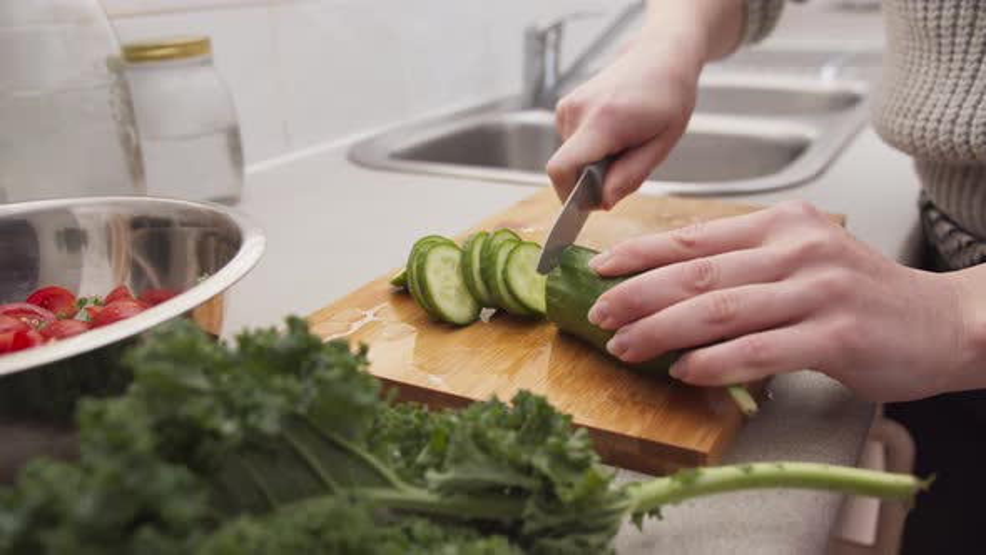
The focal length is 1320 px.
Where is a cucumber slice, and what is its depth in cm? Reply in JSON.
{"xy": [445, 283], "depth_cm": 78.4}
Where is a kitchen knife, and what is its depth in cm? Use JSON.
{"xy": [574, 214], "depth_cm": 79.4}
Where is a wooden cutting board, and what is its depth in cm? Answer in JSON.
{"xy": [547, 353], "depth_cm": 74.5}
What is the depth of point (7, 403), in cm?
55.8
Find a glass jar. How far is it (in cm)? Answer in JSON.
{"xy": [184, 121], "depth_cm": 96.0}
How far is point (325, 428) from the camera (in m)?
0.541
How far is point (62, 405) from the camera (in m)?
0.566
